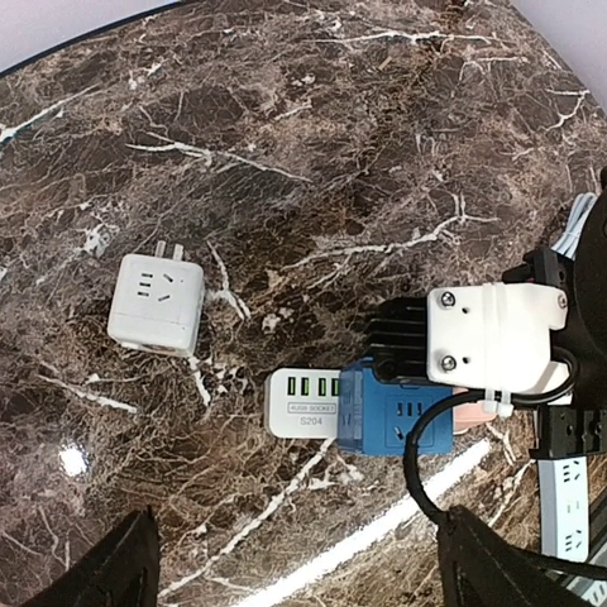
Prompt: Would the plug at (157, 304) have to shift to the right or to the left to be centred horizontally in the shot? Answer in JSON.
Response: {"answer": "right"}

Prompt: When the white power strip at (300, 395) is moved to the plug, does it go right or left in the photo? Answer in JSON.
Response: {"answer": "left"}

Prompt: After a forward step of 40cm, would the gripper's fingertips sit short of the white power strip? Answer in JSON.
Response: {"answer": false}

